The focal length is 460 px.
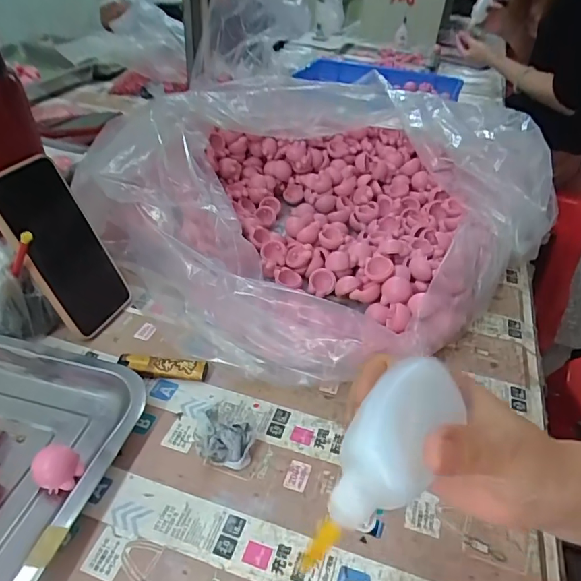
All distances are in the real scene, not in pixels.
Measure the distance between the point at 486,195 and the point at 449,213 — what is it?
52 millimetres

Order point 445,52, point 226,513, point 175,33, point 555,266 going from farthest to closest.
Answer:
point 445,52 > point 555,266 > point 175,33 > point 226,513

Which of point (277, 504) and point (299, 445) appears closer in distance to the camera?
point (277, 504)

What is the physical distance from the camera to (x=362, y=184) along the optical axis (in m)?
0.647

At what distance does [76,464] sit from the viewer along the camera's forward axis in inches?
13.17

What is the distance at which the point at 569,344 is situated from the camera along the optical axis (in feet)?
4.674

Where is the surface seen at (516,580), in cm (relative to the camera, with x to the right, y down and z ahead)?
(14.4, 18.5, 29.6)

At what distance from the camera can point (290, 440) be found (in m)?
0.372

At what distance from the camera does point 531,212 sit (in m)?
0.517

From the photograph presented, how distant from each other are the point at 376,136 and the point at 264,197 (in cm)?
20.6

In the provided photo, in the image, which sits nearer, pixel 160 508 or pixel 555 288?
pixel 160 508

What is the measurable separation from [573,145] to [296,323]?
1029mm

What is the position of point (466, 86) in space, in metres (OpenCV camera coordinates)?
(0.416, -0.481, 1.095)

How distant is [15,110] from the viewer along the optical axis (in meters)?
0.404

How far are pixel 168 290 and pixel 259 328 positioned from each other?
0.308 ft

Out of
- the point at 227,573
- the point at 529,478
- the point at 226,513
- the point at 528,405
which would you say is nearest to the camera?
the point at 529,478

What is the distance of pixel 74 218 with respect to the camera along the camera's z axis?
453 millimetres

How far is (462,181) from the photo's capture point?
1.852ft

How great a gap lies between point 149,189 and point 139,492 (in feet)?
0.887

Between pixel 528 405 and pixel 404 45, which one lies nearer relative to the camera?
pixel 528 405

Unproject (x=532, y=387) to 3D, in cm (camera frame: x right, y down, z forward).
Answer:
(22.1, 8.9, 42.4)

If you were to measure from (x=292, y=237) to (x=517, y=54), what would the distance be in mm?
1116

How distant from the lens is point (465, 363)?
441 mm
